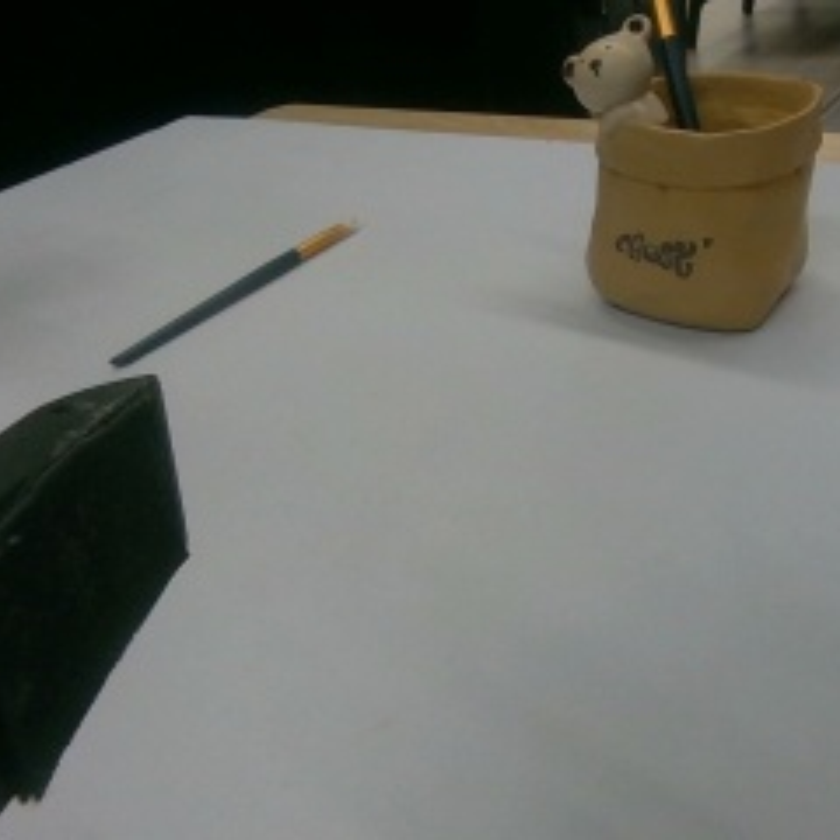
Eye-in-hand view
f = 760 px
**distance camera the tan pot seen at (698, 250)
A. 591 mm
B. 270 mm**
B

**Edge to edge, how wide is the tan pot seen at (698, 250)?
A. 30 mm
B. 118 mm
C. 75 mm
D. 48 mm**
C

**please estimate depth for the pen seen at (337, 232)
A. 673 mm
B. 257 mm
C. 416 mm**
C

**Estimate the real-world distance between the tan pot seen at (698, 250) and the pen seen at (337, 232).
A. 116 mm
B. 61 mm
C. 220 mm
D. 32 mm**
C

